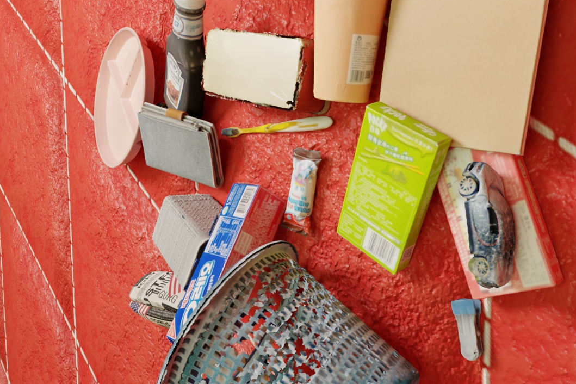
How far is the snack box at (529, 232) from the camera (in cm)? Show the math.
Edges: (474, 149), (519, 292)
Physical size parallel to the image plane ~ 13.4 cm
Apparent size = sqrt((519 - 474)**2 + (292 - 149)**2) = 150 px
Focal length ~ 500 px
Depth = focal length * physical size / apparent size = 500 * 13.4 / 150 = 44.7 cm
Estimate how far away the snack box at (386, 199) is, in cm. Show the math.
Edges: (410, 117), (363, 252)
Physical size parallel to the image plane ~ 14.3 cm
Apparent size = sqrt((410 - 363)**2 + (252 - 117)**2) = 143 px
Depth = focal length * physical size / apparent size = 500 * 14.3 / 143 = 50.0 cm
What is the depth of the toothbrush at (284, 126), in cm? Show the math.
Edges: (223, 135), (332, 120)
Physical size parallel to the image plane ~ 14.0 cm
Apparent size = sqrt((332 - 223)**2 + (135 - 120)**2) = 110 px
Depth = focal length * physical size / apparent size = 500 * 14.0 / 110 = 63.6 cm
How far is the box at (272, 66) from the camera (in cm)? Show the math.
Edges: (202, 88), (327, 101)
Physical size parallel to the image plane ~ 14.9 cm
Apparent size = sqrt((327 - 202)**2 + (101 - 88)**2) = 126 px
Depth = focal length * physical size / apparent size = 500 * 14.9 / 126 = 59.1 cm
